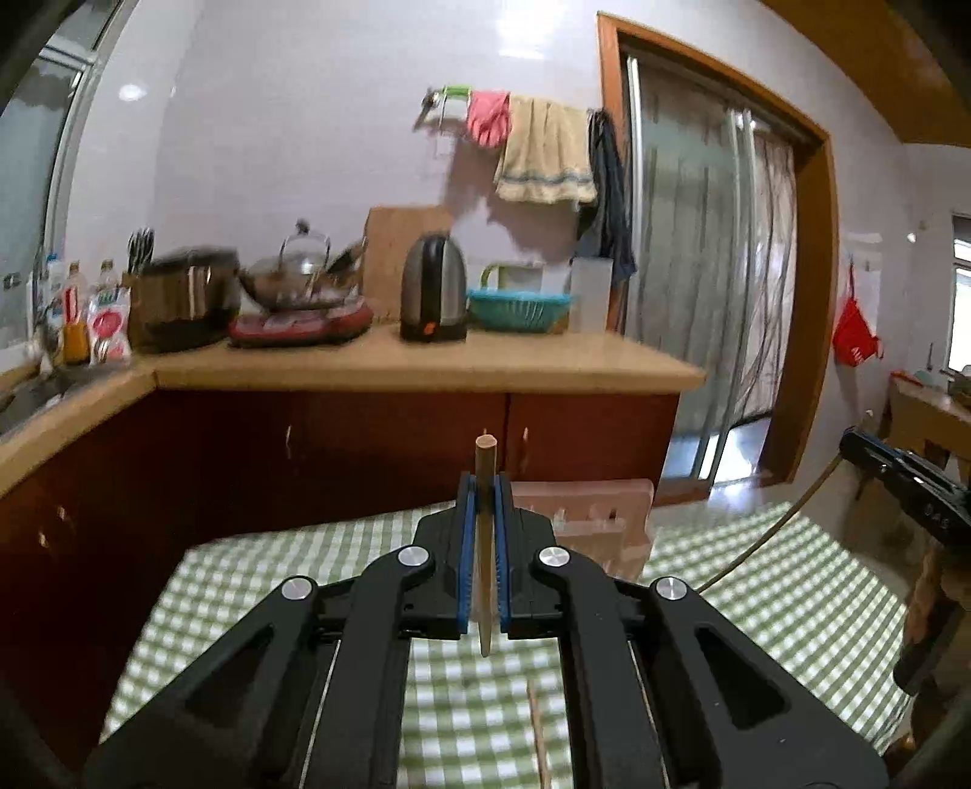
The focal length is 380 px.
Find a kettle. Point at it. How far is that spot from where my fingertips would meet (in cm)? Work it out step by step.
Where the fingertips would meet: at (484, 489), depth ≈ 13.1 cm
Kettle: at (433, 280), depth ≈ 70.7 cm
Forward = object depth - fingertip depth = 70.7 - 13.1 = 57.6 cm
Right of the fingertips ≈ -10.1 cm
Down from the fingertips ≈ -25.2 cm
Distance = √(forward² + right² + down²) = √(57.6² + (-10.1)² + (-25.2)²) = 63.7 cm
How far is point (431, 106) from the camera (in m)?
0.928
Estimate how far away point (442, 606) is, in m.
0.062
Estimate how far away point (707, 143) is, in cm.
126.3
